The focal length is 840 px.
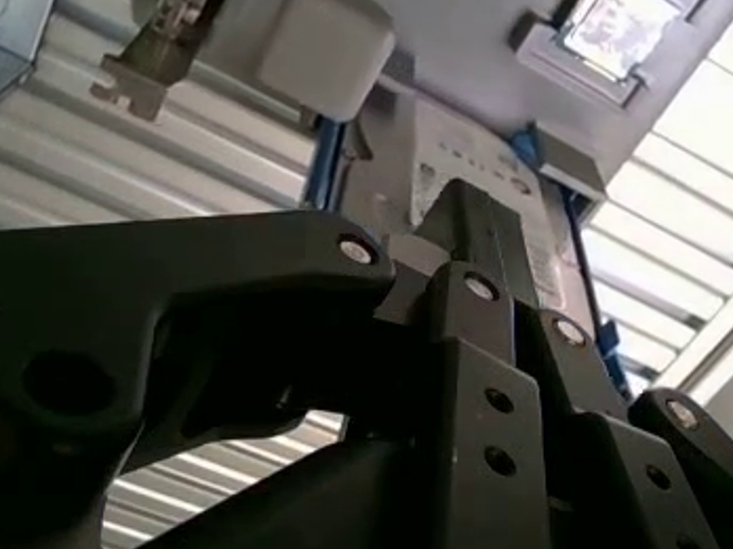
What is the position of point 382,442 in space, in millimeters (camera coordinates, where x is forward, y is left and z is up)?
(89, -2, -18)

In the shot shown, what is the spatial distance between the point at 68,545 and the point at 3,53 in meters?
0.322

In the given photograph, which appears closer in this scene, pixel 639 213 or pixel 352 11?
pixel 352 11

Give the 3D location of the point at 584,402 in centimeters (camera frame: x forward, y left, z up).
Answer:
(10.6, -2.8, -1.7)

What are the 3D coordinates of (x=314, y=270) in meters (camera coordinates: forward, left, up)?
(0.102, 0.006, 0.001)

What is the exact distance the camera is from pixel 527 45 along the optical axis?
0.329m

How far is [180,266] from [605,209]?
1.071 ft

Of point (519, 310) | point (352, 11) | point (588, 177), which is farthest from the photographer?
point (588, 177)

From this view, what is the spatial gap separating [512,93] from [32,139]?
0.707ft

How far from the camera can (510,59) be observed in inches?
13.54

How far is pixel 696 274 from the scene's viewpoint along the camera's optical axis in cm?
40.7

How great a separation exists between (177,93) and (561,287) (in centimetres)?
19.2

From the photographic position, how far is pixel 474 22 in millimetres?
336

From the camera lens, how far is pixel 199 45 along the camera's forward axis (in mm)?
272

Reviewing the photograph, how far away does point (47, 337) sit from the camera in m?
0.075

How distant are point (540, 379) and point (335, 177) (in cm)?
16.0

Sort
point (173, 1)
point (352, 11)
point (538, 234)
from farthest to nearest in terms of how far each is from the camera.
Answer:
point (538, 234)
point (173, 1)
point (352, 11)

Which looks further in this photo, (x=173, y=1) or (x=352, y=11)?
(x=173, y=1)

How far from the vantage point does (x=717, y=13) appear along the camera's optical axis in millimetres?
326

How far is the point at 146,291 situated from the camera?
8.6 centimetres

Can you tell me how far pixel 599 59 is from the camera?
330 mm
